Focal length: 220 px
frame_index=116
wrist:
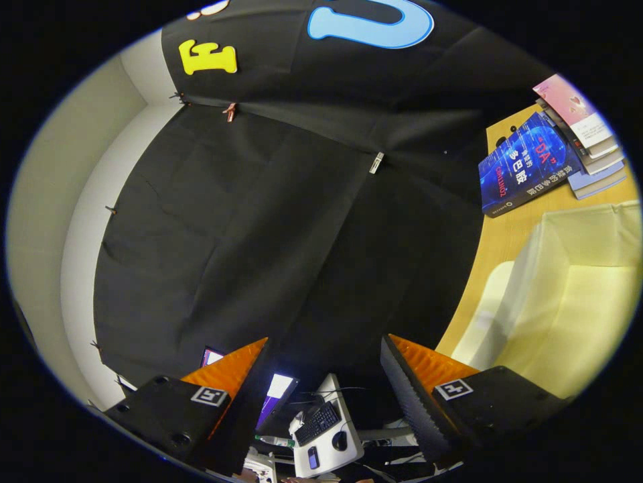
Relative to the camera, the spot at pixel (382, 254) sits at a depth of 78.3cm.
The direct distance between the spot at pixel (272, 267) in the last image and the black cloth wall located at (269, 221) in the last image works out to 18.8cm.
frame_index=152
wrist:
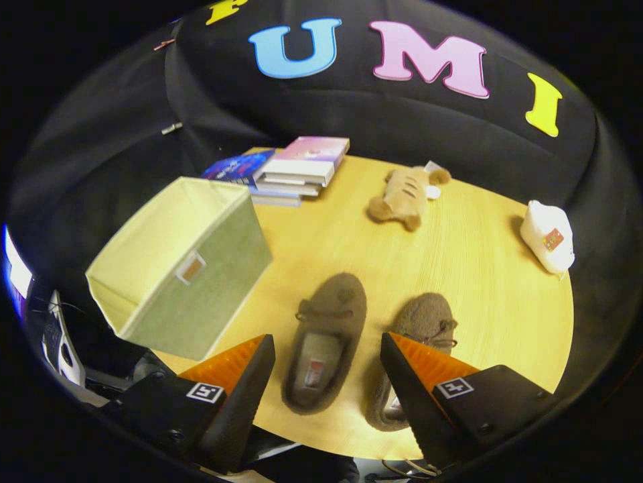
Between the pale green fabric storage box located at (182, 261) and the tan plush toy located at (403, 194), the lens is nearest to the pale green fabric storage box.
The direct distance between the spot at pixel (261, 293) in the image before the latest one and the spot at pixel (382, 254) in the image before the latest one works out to 46.3cm.
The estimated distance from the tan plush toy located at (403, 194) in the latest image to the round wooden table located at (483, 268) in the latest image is 23.9cm.
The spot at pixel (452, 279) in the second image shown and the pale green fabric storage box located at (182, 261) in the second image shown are 41.2cm apart.
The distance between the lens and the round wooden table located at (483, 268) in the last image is 33.9cm.
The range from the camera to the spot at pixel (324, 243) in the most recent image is 43.0cm.
